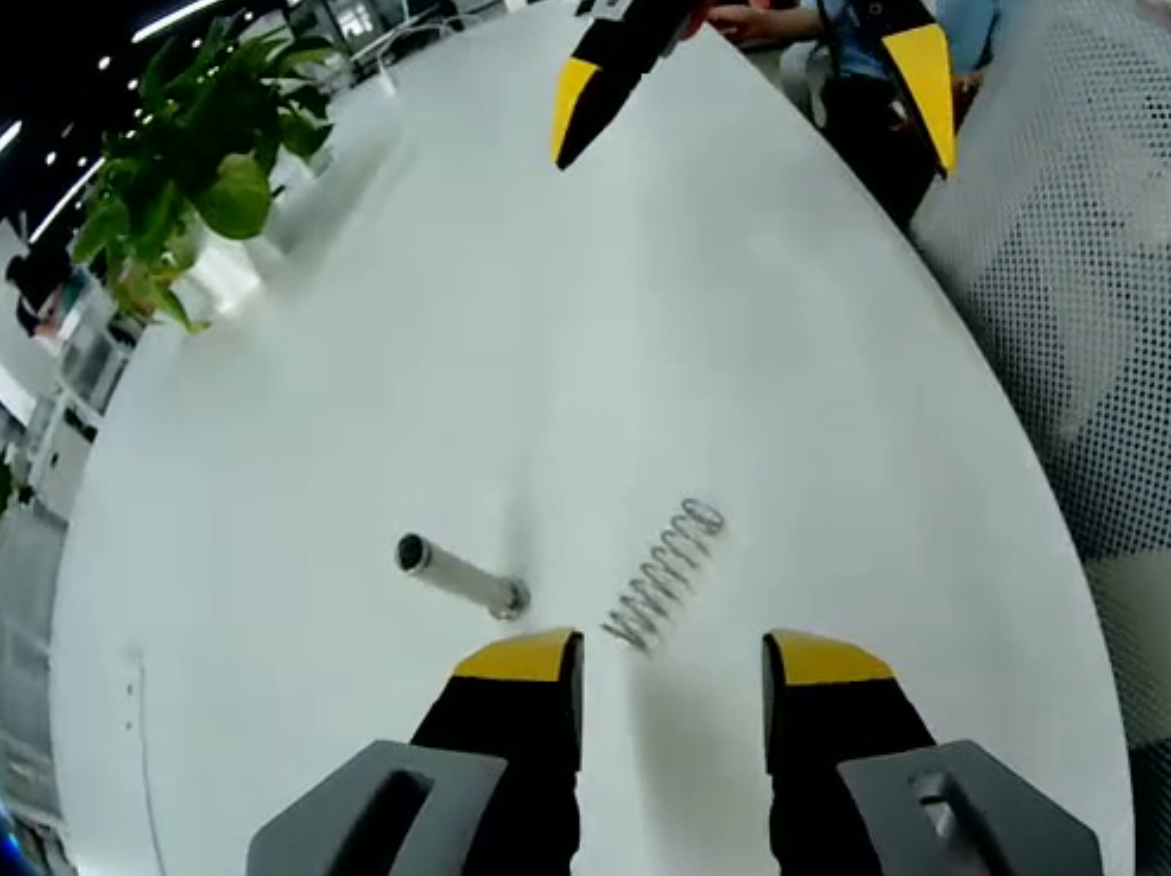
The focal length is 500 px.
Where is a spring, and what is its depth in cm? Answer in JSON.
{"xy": [659, 587], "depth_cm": 16.2}
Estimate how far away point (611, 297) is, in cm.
24.1
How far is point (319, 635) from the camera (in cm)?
17.7
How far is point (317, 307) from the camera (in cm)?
32.8
